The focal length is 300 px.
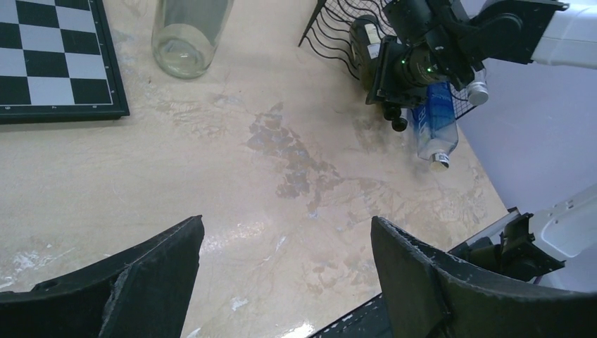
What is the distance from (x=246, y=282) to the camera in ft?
1.18

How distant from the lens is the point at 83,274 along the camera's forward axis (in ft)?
0.26

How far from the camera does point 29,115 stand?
0.30 metres

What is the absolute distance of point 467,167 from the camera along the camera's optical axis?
73.2cm

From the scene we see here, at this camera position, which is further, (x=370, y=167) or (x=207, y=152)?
(x=370, y=167)

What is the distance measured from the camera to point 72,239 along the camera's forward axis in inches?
11.54

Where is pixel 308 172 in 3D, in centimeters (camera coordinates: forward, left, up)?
(47.7, -0.8, -0.2)

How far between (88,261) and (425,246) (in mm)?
321

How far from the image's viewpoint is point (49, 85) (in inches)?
12.69

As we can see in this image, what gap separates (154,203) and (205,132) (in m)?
0.12

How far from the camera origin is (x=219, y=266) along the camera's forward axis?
1.152ft

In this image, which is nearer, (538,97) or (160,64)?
(160,64)

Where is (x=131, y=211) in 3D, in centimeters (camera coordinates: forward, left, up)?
(32.9, 18.9, -4.4)

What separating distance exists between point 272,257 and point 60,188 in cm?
24.4

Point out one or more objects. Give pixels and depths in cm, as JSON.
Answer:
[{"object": "bottle", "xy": [365, 39], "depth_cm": 59.6}]

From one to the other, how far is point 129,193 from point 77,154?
0.07 meters

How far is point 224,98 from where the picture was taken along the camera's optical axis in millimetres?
457

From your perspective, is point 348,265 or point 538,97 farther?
point 538,97
